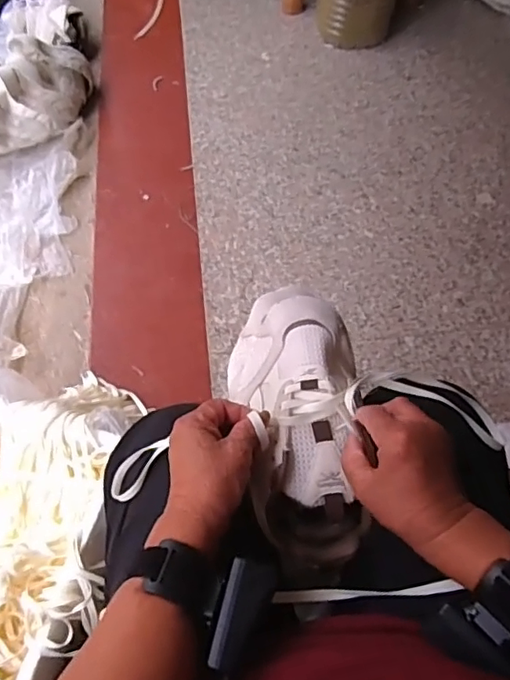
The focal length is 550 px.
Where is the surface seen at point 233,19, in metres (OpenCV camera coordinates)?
(-0.058, -0.869, 1.495)

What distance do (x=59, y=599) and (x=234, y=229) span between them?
75.3cm

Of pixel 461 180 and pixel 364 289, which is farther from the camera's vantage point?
pixel 461 180

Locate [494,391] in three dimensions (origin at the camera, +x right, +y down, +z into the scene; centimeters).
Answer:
(41.7, 8.9, 97.4)

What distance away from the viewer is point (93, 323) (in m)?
1.035

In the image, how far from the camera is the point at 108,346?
3.315ft

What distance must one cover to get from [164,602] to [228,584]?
0.049 meters

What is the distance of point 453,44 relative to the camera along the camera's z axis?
1.449 metres

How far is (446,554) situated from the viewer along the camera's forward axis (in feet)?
1.267

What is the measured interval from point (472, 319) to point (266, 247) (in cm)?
41.9

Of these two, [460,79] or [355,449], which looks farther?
[460,79]

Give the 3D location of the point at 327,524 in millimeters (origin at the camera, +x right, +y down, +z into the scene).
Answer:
(60, 155, 467)

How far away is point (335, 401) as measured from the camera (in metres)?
0.476

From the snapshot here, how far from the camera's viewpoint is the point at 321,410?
475 mm

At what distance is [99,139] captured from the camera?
126.3cm

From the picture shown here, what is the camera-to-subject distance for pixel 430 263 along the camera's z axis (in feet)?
3.655

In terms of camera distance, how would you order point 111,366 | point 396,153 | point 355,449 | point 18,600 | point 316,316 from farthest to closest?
1. point 396,153
2. point 111,366
3. point 18,600
4. point 316,316
5. point 355,449

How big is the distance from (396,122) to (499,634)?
3.886ft

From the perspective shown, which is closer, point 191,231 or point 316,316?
point 316,316

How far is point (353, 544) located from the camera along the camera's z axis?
0.454 metres

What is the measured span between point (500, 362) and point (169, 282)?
24.94 inches

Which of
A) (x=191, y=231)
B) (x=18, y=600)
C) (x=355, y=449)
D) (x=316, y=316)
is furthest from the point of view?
(x=191, y=231)

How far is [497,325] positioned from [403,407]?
67.3 cm
